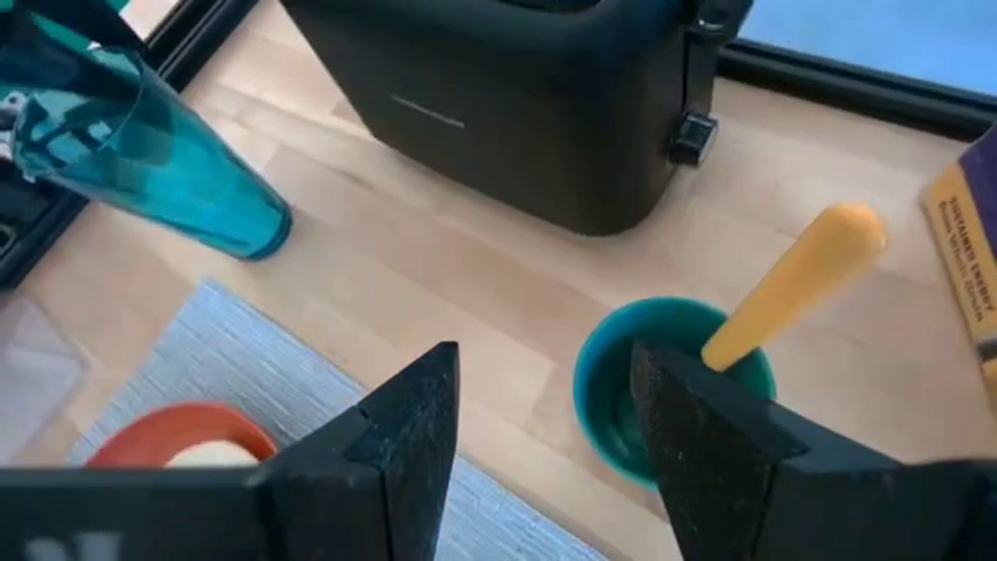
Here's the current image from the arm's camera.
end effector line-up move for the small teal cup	5.6 cm right; 11.2 cm down
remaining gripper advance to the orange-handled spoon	5.9 cm
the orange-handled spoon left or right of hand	right
